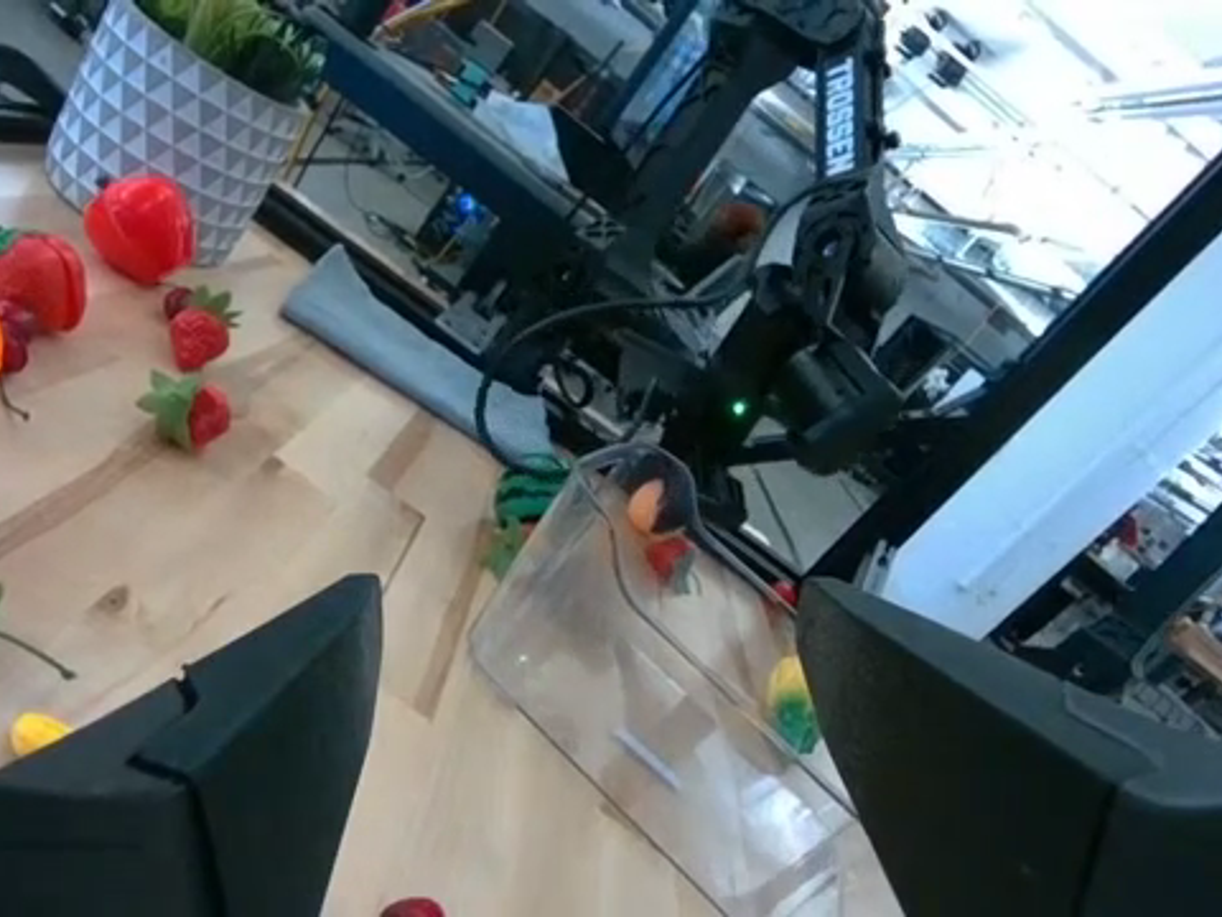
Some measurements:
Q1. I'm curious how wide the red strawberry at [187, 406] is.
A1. 3.2 cm.

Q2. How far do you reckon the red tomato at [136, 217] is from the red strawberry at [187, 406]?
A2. 13.7 cm.

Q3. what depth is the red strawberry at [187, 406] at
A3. 32.6 cm.

